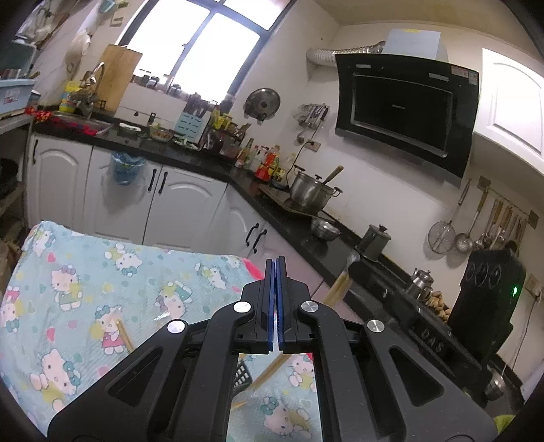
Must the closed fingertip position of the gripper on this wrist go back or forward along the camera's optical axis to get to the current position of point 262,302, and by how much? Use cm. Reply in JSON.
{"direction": "back", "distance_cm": 5.1}

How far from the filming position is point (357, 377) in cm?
4.1

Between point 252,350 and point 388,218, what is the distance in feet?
3.818

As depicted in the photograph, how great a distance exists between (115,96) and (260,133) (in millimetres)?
1240

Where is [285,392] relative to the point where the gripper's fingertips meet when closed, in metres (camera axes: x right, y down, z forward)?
(0.031, 0.345, 0.202)

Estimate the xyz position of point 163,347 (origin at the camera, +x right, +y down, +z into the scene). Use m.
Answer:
(-0.034, 0.041, 0.050)

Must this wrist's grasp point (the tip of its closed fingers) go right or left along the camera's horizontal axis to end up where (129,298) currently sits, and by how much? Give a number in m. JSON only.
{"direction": "left", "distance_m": 0.322}

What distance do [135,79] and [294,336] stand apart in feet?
5.625

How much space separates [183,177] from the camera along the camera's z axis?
1.050m

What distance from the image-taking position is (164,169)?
969 mm

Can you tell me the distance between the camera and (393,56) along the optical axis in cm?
69.0

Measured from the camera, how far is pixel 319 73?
1590 mm

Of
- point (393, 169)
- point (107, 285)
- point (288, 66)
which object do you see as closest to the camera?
point (107, 285)

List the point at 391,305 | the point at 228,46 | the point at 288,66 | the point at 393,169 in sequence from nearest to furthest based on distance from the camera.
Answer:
the point at 391,305
the point at 393,169
the point at 228,46
the point at 288,66

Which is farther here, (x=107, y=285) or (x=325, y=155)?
(x=325, y=155)

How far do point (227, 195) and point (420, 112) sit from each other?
1.176 m

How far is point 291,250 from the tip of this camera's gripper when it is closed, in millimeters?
659

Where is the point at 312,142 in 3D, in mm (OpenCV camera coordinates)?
(320, -571, 1530)

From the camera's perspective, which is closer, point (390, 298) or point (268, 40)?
point (390, 298)

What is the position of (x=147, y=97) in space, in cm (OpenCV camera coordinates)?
(-88.7, -84.8, 112.5)

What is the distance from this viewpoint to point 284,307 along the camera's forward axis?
77 millimetres

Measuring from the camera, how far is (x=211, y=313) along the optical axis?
0.468 meters

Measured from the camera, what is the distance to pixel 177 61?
1159 millimetres

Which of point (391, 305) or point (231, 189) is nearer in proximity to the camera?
point (391, 305)

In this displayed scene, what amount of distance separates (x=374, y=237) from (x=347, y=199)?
390 millimetres

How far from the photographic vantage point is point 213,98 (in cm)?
144.9

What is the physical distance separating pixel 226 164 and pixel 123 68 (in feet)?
3.602
